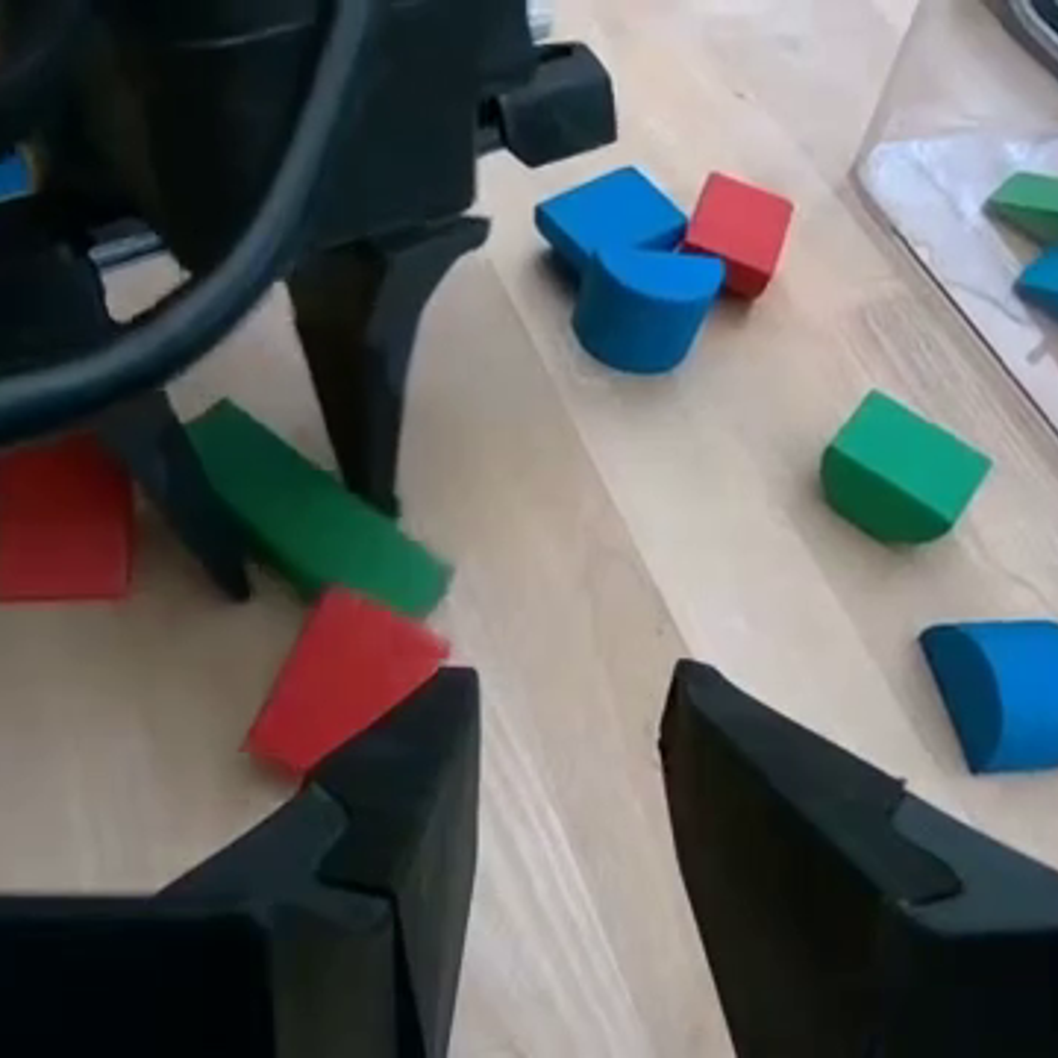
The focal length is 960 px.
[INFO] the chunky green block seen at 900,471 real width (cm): 4
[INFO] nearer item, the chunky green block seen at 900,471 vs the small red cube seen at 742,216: chunky green block
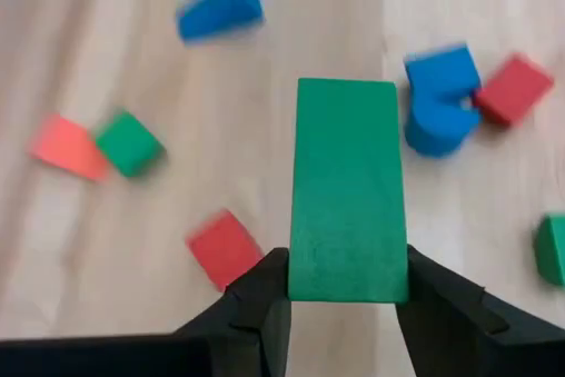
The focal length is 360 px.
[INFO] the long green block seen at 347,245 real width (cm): 3
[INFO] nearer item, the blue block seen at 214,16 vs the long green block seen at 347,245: long green block
